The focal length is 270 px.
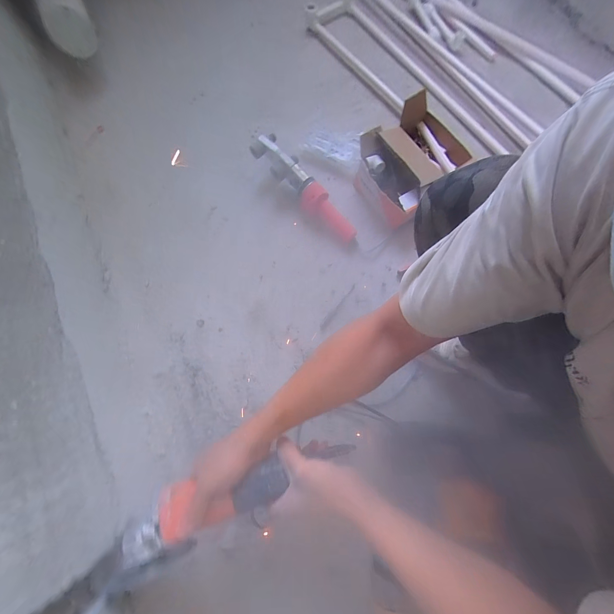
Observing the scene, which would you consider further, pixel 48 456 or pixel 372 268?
pixel 372 268

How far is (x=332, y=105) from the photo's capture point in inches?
31.45

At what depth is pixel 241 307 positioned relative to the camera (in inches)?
25.97

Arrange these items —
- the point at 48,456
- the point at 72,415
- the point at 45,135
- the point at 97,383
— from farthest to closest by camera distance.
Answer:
1. the point at 45,135
2. the point at 97,383
3. the point at 72,415
4. the point at 48,456

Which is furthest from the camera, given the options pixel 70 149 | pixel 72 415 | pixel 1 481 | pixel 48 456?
pixel 70 149

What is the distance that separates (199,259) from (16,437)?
48.9cm

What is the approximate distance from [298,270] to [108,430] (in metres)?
0.506

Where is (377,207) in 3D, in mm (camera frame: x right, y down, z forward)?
(187, -261, 699)

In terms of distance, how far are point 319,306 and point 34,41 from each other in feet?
4.013

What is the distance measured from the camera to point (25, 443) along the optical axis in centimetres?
31.2

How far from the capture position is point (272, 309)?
653 millimetres

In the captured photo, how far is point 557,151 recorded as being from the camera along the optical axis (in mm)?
171

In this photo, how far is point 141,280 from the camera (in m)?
0.665

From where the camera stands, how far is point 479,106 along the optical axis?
82.2 centimetres

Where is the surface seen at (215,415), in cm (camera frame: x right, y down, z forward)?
(-20.4, 24.1, 59.4)

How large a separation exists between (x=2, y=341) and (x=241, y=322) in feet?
1.258

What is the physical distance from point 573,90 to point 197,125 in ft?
4.170

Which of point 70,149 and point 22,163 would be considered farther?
point 70,149

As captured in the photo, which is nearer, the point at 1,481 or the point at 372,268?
the point at 1,481

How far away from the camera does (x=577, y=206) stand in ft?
0.534

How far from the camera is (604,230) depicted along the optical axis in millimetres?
158

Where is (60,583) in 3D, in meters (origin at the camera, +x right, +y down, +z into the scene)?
(-0.261, 0.293, 0.283)

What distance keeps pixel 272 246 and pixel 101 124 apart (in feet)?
2.370
